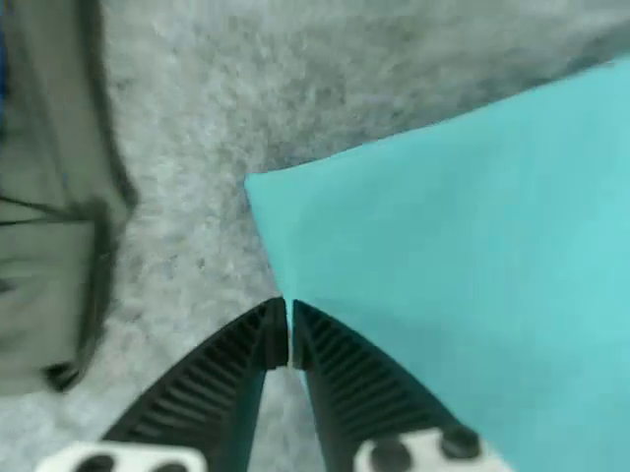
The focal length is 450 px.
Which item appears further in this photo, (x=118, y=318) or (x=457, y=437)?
(x=118, y=318)

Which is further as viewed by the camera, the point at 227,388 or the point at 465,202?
the point at 465,202

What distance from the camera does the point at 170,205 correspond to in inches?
5.72

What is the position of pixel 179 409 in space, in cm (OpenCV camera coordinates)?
(-2.5, 3.5, 8.8)

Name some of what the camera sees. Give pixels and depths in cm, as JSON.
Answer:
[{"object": "teal shirt", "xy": [452, 257], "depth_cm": 14.5}]

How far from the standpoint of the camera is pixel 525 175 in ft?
0.45

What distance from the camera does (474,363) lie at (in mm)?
147

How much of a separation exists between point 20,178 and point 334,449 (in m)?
0.12

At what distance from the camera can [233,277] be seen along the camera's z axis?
6.03 inches

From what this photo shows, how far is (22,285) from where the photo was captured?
142 millimetres

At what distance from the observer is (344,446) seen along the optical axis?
8.2 centimetres

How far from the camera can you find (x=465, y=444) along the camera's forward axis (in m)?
0.08

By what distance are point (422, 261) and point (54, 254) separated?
0.381ft

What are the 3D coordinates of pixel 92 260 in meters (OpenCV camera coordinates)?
(-0.069, 0.009, 0.145)

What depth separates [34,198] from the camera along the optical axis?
13.9cm

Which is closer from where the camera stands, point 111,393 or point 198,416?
point 198,416

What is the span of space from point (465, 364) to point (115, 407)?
127 millimetres
